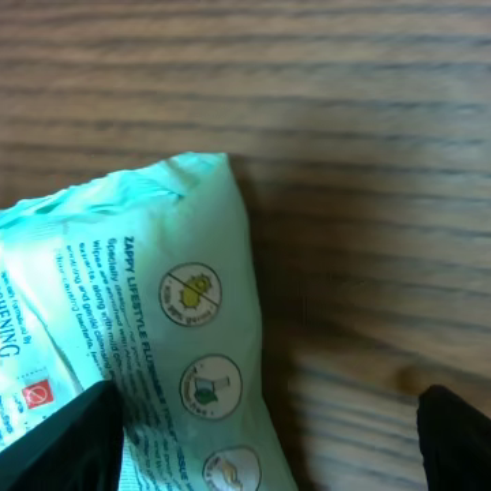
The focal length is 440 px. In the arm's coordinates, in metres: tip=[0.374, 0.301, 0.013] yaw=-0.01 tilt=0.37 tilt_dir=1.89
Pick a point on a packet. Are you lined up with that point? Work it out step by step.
Packet: at (92, 287)
Spot straight below the gripper: (292, 373)
Offset right in the picture ~ -0.037 m
Offset up in the picture ~ 0.027 m
Picture right, in the arm's axes = (cos(yaw), sin(yaw)) = (cos(-0.01), sin(-0.01)) = (1.000, -0.010)
Picture up, in the arm's axes = (-sin(yaw), cos(yaw)) = (0.010, 1.000)
Move = offset right * picture right + offset up * picture up = -0.037 * (1.000, -0.010) + 0.027 * (0.010, 1.000) = (-0.037, 0.027) m
New position = tip + move = (0.374, 0.301) + (-0.037, 0.027) = (0.337, 0.328) m
Distance to move = sqrt((-0.037)**2 + 0.027**2) = 0.046 m
Lined up (within 0.02 m)? 0.046 >= 0.02, so no
